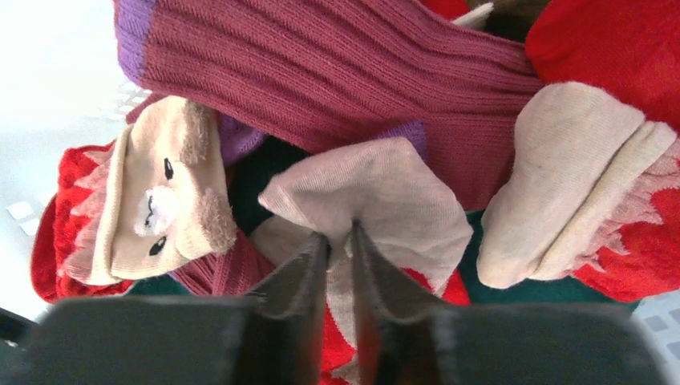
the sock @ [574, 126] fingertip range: 9.3 centimeters
